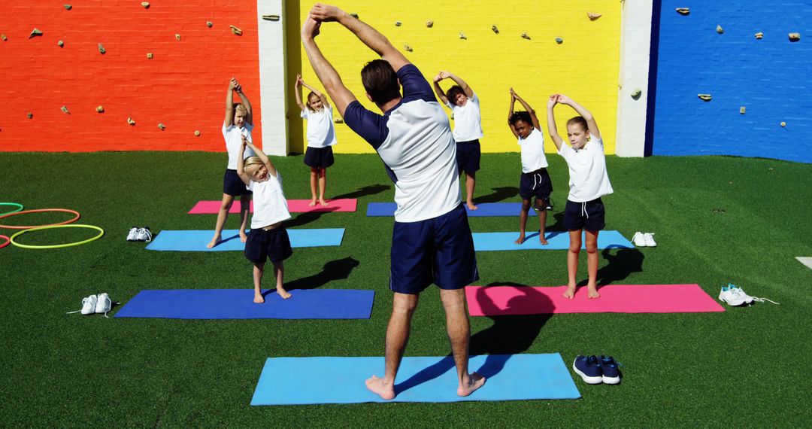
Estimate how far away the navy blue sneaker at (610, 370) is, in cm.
468.0
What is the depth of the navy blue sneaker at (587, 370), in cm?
471.5
